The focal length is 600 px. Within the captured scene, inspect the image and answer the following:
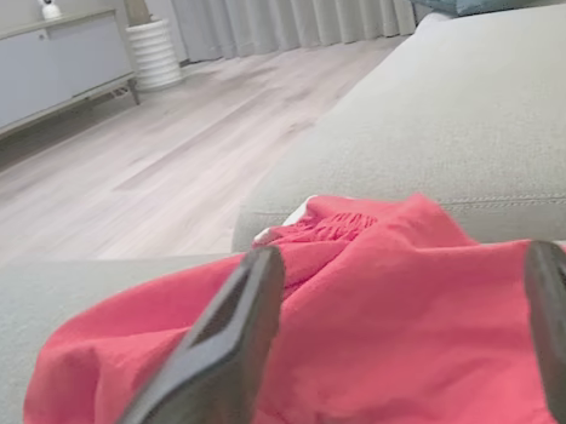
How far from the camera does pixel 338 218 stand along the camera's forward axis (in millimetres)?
362

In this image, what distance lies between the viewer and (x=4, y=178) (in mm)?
2494

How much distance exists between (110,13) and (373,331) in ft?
10.477

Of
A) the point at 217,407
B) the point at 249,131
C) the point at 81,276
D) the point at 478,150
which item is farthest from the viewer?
the point at 249,131

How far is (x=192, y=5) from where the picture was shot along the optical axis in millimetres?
4168

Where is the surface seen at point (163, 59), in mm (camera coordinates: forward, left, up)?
(3549, 657, 857)

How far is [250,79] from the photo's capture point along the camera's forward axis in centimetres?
332.1

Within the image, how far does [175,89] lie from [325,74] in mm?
934

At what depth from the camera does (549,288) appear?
0.288 ft

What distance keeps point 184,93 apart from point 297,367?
3.159m

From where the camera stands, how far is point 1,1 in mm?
3053

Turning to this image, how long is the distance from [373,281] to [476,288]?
5.3cm

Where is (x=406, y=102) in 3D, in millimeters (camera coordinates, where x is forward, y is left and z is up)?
(826, -173, 155)

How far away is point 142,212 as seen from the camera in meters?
1.787

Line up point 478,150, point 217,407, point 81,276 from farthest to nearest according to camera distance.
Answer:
point 478,150
point 81,276
point 217,407

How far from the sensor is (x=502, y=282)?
275 millimetres

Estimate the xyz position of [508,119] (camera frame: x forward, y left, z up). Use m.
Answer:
(0.662, -0.260, 0.109)

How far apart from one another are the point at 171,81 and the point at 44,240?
6.648 feet

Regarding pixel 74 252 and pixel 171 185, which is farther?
pixel 171 185

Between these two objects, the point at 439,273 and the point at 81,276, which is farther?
the point at 81,276

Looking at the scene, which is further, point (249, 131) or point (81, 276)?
point (249, 131)

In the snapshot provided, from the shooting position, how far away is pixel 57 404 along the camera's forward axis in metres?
0.289

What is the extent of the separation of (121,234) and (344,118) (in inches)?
38.05
